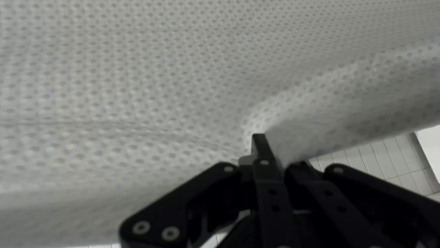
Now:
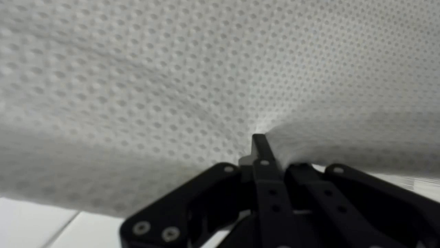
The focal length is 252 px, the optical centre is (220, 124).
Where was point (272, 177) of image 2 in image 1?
on the gripper
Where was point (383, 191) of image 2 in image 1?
on the gripper
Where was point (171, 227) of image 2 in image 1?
on the gripper
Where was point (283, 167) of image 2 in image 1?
on the gripper
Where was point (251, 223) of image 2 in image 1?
on the gripper
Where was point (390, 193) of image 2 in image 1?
on the gripper
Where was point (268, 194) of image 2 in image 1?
on the gripper
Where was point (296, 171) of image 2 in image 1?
on the gripper
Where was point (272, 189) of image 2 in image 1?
on the gripper
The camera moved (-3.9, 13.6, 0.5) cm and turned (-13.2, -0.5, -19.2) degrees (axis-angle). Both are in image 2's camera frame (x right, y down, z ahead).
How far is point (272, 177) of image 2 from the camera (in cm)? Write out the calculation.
In image 1: it moves with the camera, so can't triangulate
Depth by eye ≈ 11.2 cm
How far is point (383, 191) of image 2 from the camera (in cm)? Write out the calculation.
In image 1: it moves with the camera, so can't triangulate
Depth by eye ≈ 10.4 cm
